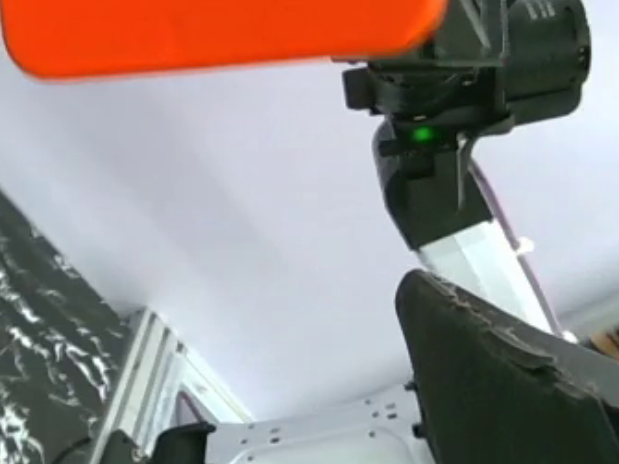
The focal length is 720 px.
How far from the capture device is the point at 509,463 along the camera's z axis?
0.342 ft

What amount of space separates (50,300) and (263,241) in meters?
0.269

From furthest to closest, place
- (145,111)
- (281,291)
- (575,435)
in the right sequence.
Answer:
1. (281,291)
2. (145,111)
3. (575,435)

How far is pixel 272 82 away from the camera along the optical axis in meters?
0.802

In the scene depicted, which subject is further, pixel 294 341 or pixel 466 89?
pixel 294 341

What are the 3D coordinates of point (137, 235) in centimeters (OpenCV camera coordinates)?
(-21.9, 0.5, 90.3)

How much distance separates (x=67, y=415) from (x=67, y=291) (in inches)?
6.29

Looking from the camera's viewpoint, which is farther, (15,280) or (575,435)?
(15,280)

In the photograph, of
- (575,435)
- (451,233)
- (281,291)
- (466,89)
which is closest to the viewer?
(575,435)

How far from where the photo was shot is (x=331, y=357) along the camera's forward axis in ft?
3.296

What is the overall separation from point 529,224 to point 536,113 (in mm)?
465

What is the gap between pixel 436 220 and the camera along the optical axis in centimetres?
46.2

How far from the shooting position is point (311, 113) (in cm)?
82.2

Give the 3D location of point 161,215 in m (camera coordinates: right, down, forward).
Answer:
(-0.185, -0.021, 0.889)

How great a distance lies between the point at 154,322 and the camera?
0.965m

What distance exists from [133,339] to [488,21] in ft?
2.250

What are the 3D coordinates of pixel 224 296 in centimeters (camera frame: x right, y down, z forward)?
(-11.4, 8.5, 95.5)

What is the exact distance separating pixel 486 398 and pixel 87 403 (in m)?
0.739

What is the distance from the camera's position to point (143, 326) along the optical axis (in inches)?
37.03

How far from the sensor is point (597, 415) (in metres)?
0.083

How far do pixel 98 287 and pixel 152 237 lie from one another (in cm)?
9.5

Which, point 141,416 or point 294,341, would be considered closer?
point 141,416

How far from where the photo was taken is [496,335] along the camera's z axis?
0.359 feet
